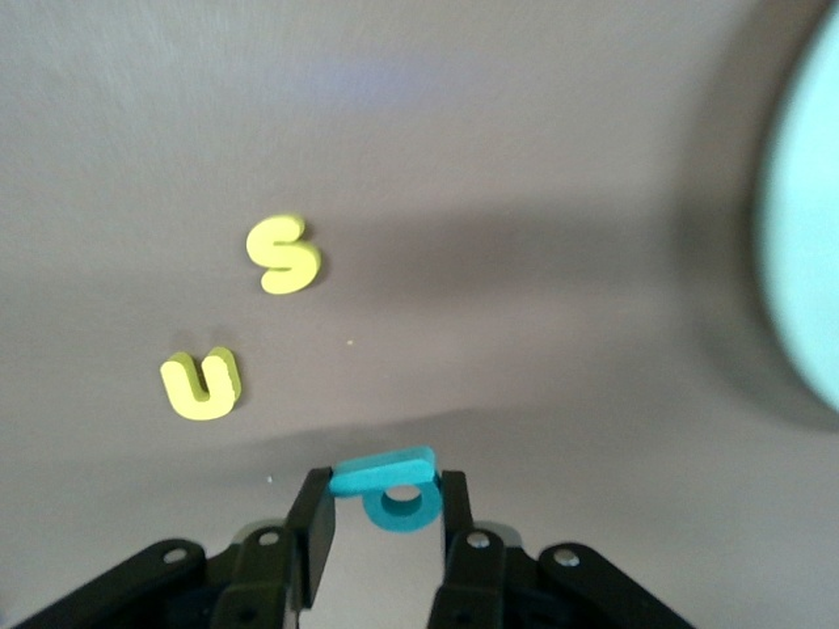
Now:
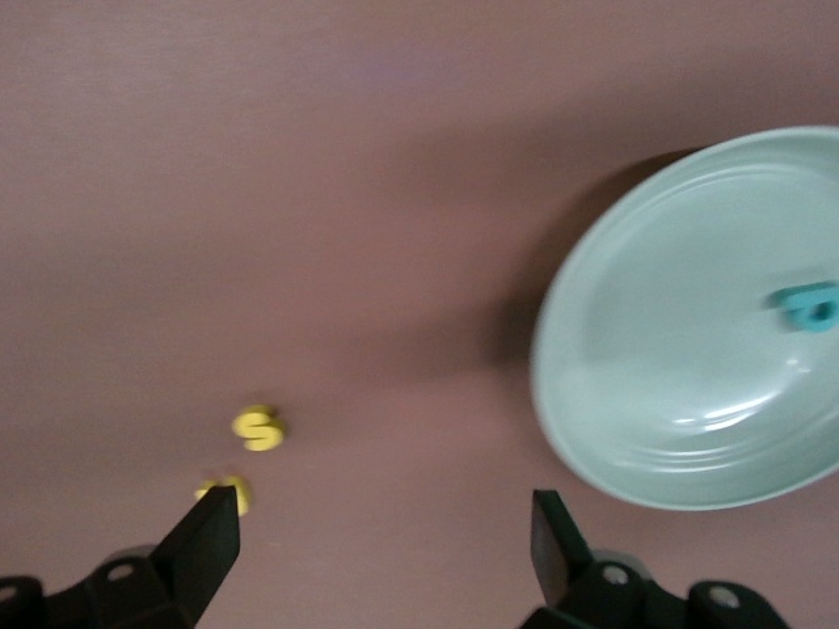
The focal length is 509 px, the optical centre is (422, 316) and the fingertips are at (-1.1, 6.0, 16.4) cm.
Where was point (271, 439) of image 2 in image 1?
[299, 273]
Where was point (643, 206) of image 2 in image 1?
out of view
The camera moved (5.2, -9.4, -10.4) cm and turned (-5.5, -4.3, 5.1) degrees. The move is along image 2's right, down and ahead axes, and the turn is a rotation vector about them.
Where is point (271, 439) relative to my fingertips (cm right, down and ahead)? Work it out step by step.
In image 1: (299, 273)
Lens distortion: small
Corrected for the turn = (299, 273) rotated by (5.5, 4.3, -5.1) degrees = (332, 234)
Parallax in y = 234 − 439 = -205 px
Pixels from centre = 234 − 316 = -82 px
Depth = (focal length × move down − pixels from centre × move ahead) ÷ parallax = (509 × (-9.4) − (-82) × (-10.4)) ÷ (-205) = (-4784.6 − 852.8) ÷ (-205) = -5637.4 ÷ (-205) = 27.5 cm
Right of the camera = (x − centre x) × depth ÷ focal length = (271 − 422) × 27.5 ÷ 509 = -8.2 cm
Down from the camera = (y − centre y) × depth ÷ focal length = (439 − 316) × 27.5 ÷ 509 = 6.6 cm
Offset = (right, down, depth) − fingertips = (-8.2, 6.6, 27.5) − (-1.1, 6.0, 16.4) = (-7.1, 0.6, 11.1) cm
Would the fingertips close on that exact spot? no
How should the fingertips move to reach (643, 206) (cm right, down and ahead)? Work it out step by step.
In image 1: out of view, so can't triangulate
Depth ≈ 22.6 cm
Right of the camera = (x − centre x) × depth ÷ focal length = (643 − 422) × 22.6 ÷ 509 = 9.8 cm
Down from the camera = (y − centre y) × depth ÷ focal length = (206 − 316) × 22.6 ÷ 509 = -4.9 cm
Offset = (right, down, depth) − fingertips = (9.8, -4.9, 22.6) − (-1.1, 6.0, 16.4) = (10.9, -10.9, 6.2) cm
Would the fingertips close on that exact spot? no
